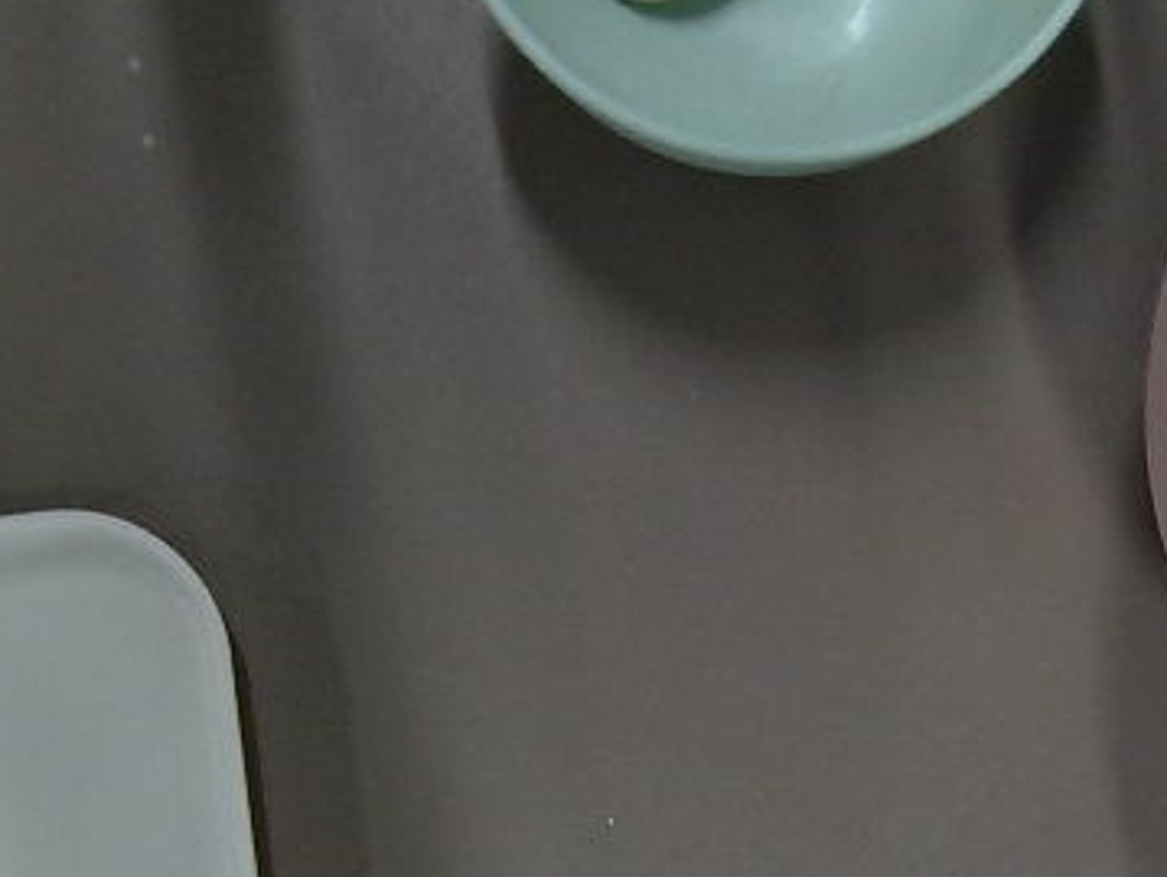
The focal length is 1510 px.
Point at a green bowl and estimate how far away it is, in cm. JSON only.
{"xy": [891, 1], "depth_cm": 33.2}
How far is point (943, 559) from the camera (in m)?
0.342
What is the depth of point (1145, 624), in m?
0.342
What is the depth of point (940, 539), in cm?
34.2
